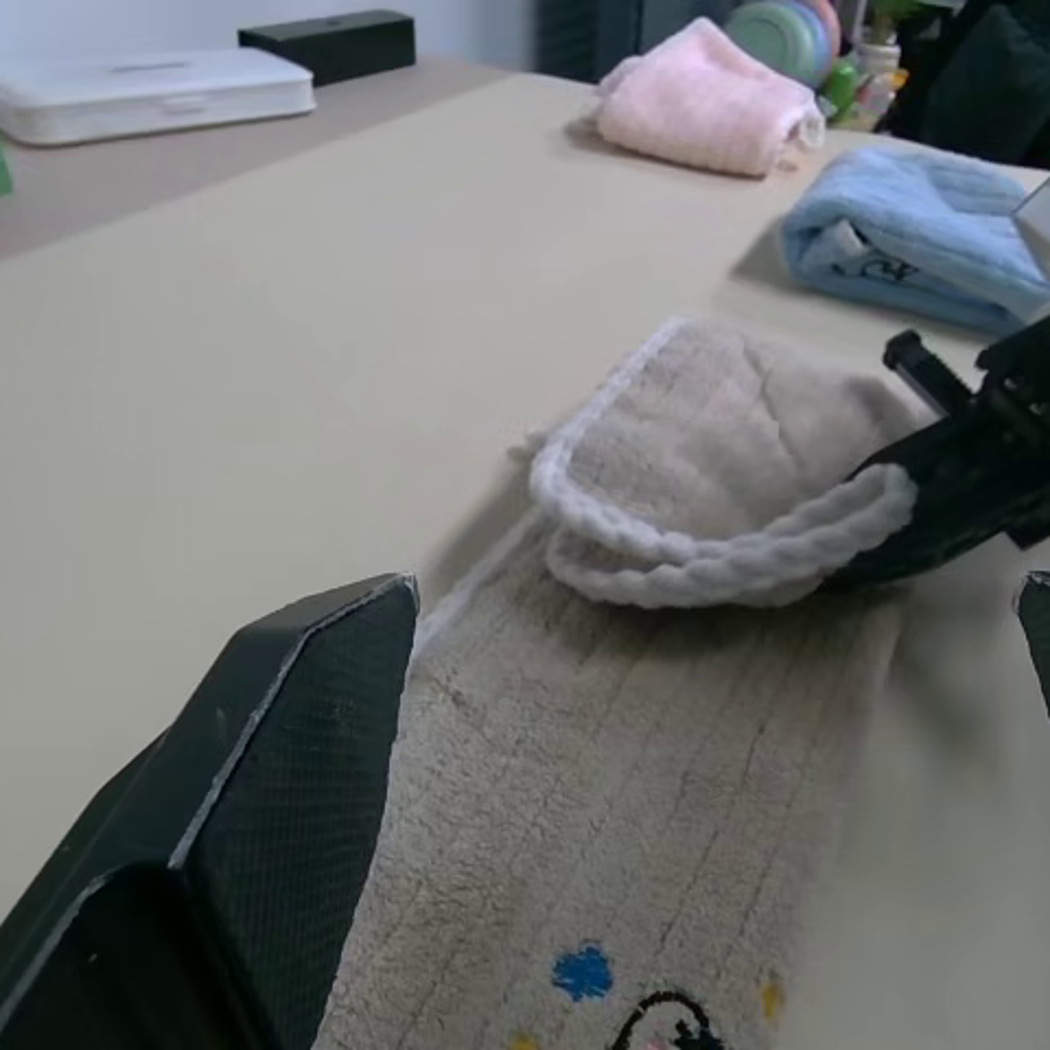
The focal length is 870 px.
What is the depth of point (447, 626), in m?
0.23
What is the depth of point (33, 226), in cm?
42.3
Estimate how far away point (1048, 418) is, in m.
0.23
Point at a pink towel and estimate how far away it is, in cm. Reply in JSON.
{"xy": [694, 103], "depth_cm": 60.0}
